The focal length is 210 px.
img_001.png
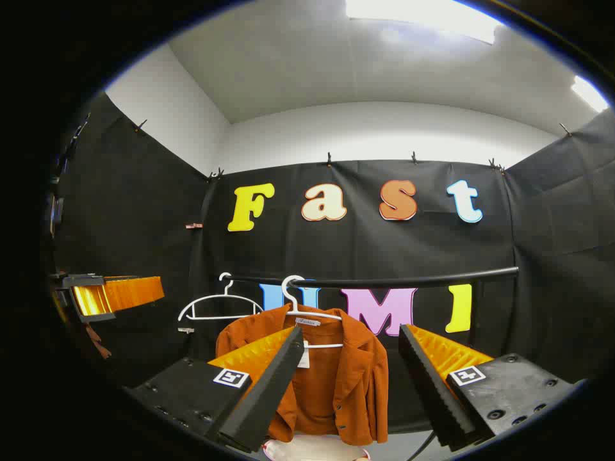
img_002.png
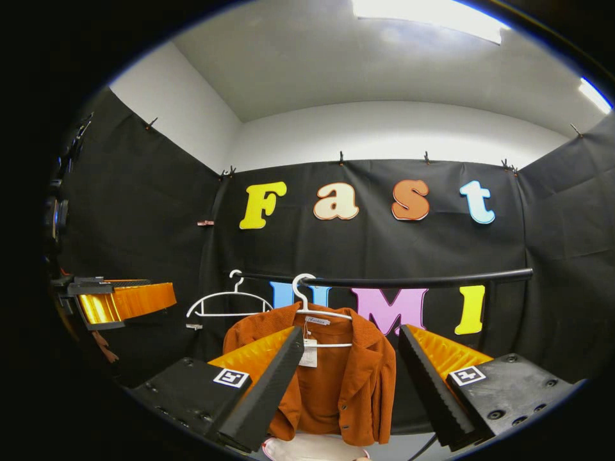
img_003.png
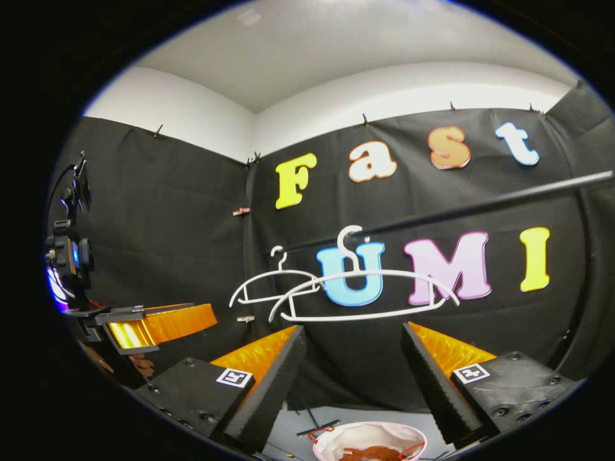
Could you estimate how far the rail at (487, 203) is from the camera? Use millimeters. 566
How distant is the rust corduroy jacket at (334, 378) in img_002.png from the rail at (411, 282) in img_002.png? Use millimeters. 342
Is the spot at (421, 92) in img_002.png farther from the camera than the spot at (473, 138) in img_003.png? Yep.
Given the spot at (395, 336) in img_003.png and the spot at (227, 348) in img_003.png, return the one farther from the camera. spot at (227, 348) in img_003.png
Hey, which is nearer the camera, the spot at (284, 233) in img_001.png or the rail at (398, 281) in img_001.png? rail at (398, 281) in img_001.png
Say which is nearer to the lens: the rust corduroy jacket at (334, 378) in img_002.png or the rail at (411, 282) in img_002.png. rail
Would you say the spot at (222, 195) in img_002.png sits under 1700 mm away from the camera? Yep.
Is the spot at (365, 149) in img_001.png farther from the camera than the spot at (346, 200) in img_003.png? Yep.
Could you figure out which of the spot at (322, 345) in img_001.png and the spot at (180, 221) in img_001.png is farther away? spot at (180, 221) in img_001.png
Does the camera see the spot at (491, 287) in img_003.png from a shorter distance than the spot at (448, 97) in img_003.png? Yep.
